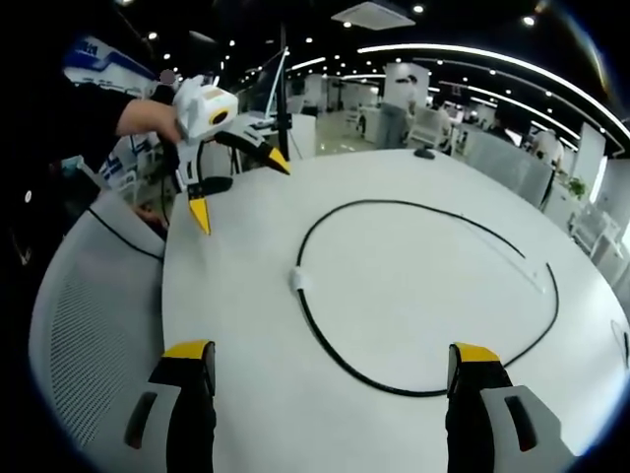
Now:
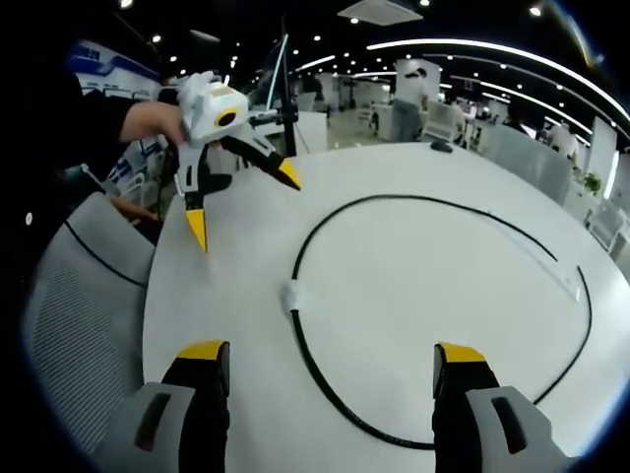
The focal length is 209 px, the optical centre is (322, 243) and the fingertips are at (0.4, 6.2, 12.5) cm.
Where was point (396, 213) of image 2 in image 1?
[381, 215]
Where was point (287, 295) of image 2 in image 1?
[294, 278]
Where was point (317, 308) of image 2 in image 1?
[318, 289]
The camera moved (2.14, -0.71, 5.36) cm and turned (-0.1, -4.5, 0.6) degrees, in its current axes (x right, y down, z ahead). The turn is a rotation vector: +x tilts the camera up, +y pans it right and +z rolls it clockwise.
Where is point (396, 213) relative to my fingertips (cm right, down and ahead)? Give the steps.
In image 1: (381, 215)
Lens distortion: small
With the camera's turn undone = (381, 215) rotated by (0.1, 4.5, -0.6) degrees = (399, 213)
Disparity in x = 399 − 396 = 3 px, too small to triangulate
Depth ≈ 32.7 cm
Right of the camera ≈ 12.1 cm
Down from the camera ≈ -5.0 cm
Offset = (right, down, depth) − fingertips = (12.1, -5.0, 32.7) − (0.4, 6.2, 12.5) = (11.7, -11.2, 20.2) cm
Between the fingers? no
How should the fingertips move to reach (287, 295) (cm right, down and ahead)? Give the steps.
In image 1: (294, 278)
Lens distortion: small
With the camera's turn undone = (294, 278) rotated by (0.1, 4.5, -0.6) degrees = (311, 278)
Disparity in x = 311 − 287 = 24 px
Pixels from centre = 311 − 322 = -11 px
Depth = (focal length × move right − pixels from centre × move ahead) / disparity = (209 × 2.14 − (-11) × 5.36) / 24 = (447.26 − (-58.96)) / 24 = 506.22 / 24 = 21.1 cm
Right of the camera ≈ -3.6 cm
Down from the camera ≈ 5.4 cm
Offset = (right, down, depth) − fingertips = (-3.6, 5.4, 21.1) − (0.4, 6.2, 12.5) = (-4.0, -0.8, 8.6) cm
Between the fingers? no
